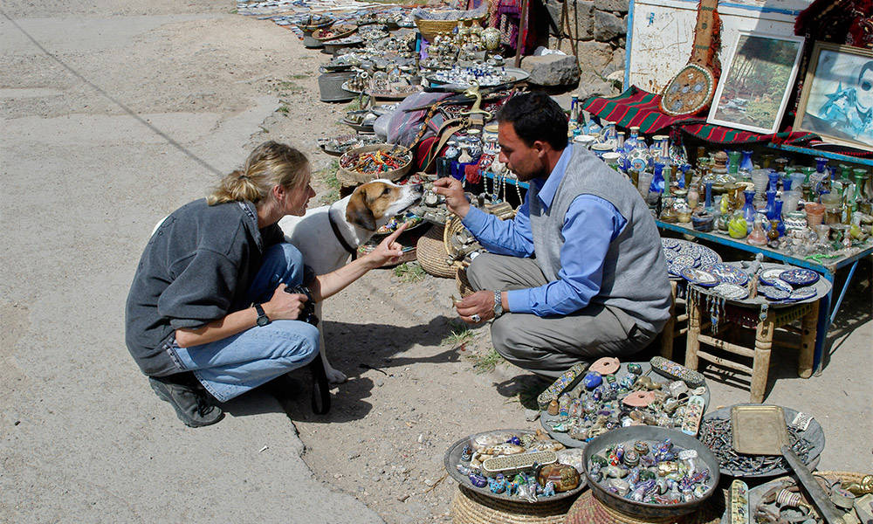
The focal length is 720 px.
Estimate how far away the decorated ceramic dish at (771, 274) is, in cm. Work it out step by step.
Edges: (760, 271), (783, 271)
Actual size ≈ 12.3 cm
Size in pixels = 783 − 760 = 23 px
Distance = focal length × actual size / size in pixels = 720 × 12.3 / 23 = 385.0 cm
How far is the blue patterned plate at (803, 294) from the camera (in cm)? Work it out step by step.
Edges: (789, 296), (817, 290)
Actual size ≈ 14.3 cm
Size in pixels = √((817 − 789)² + (296 − 290)²) = 29 px
Distance = focal length × actual size / size in pixels = 720 × 14.3 / 29 = 355.0 cm
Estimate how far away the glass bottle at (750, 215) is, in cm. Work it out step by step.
Edges: (747, 190), (748, 234)
Actual size ≈ 26.9 cm
Size in pixels = √((748 − 747)² + (234 − 190)²) = 44 px
Distance = focal length × actual size / size in pixels = 720 × 26.9 / 44 = 440.2 cm
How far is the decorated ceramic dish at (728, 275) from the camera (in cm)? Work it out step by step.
Edges: (701, 269), (750, 276)
Actual size ≈ 25.7 cm
Size in pixels = √((750 − 701)² + (276 − 269)²) = 49 px
Distance = focal length × actual size / size in pixels = 720 × 25.7 / 49 = 377.6 cm
